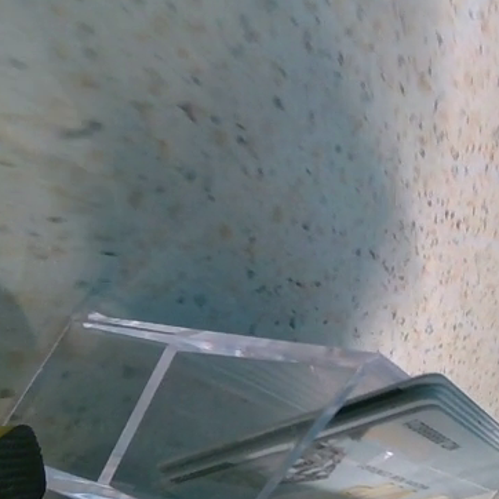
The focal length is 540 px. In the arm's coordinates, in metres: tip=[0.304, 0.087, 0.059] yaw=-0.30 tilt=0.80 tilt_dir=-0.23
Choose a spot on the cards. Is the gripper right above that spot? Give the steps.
Cards: at (401, 440)
Going straight down, the gripper lands at: (182, 371)
Gap right in the image ≈ 0.013 m
Gap up in the image ≈ 0.003 m
Image right, in the arm's axes = (cos(yaw), sin(yaw)) = (cos(-0.30), sin(-0.30)) = (0.955, -0.296)
Image up, in the arm's axes = (-sin(yaw), cos(yaw)) = (0.296, 0.955)
Move = gap right · image right + gap up · image up = 0.013 · (0.955, -0.296) + 0.003 · (0.296, 0.955) = (0.013, -0.001) m
New position = tip + move = (0.304, 0.087) + (0.013, -0.001) = (0.317, 0.086) m
Distance to move = √(0.013² + (-0.001)²) = 0.013 m
Lined up (within 0.02 m)? 0.013 < 0.02, so yes
